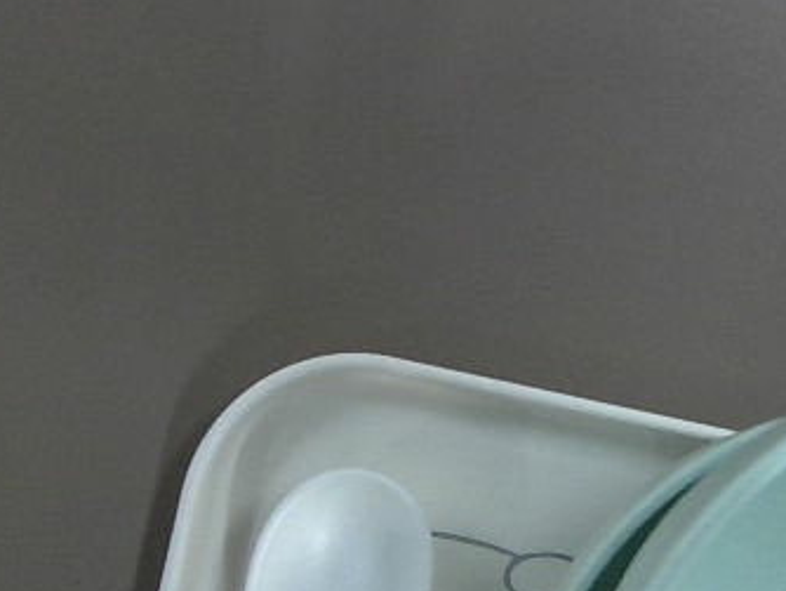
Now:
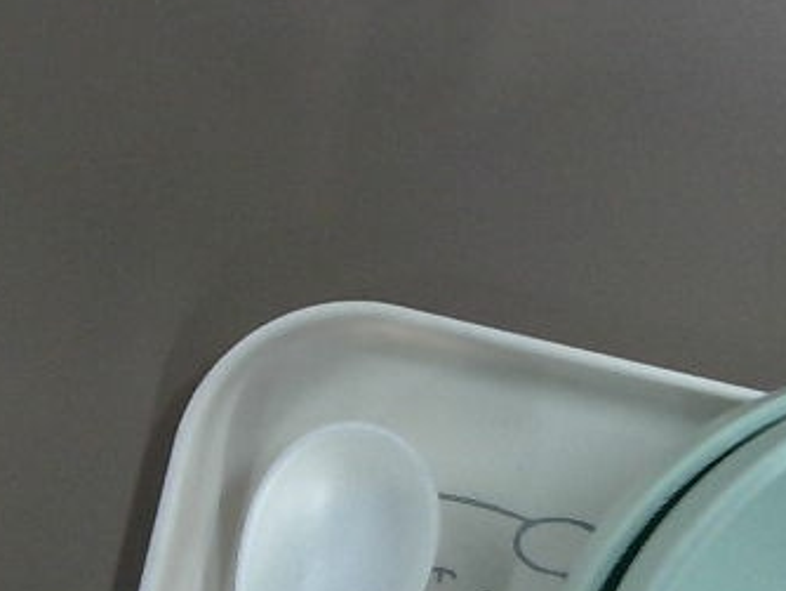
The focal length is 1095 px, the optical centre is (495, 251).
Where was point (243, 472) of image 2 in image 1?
[246, 519]
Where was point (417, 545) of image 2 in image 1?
[413, 581]
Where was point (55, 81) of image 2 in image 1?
[65, 152]
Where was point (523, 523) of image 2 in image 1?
[512, 559]
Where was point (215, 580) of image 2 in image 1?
out of view
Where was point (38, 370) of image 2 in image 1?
[52, 425]
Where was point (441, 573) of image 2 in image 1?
out of view
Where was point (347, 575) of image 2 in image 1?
out of view
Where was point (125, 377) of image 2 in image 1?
[134, 429]
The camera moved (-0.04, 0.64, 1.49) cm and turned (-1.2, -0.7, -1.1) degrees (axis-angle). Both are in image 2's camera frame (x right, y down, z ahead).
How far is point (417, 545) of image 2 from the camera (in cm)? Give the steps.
Match in image 1: (413, 581)
Lens distortion: small
With the camera's turn undone = (413, 581) rotated by (1.2, 0.7, 1.1) degrees = (421, 554)
Parallax in y = 554 − 545 = 9 px, too small to triangulate
Estimated depth ≈ 20.7 cm
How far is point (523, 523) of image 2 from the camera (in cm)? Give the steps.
Match in image 1: (512, 559)
Lens distortion: small
With the camera's turn undone = (512, 559) rotated by (1.2, 0.7, 1.1) degrees = (520, 535)
Parallax in y = 535 − 523 = 12 px
Pixels from centre = 535 − 251 = 284 px
Depth = (focal length × move down − pixels from centre × move ahead) ÷ parallax = (1095 × 0.64 − 284 × 1.49) ÷ 12 = (700.8 − 423.16) ÷ 12 = 277.64 ÷ 12 = 23.1 cm
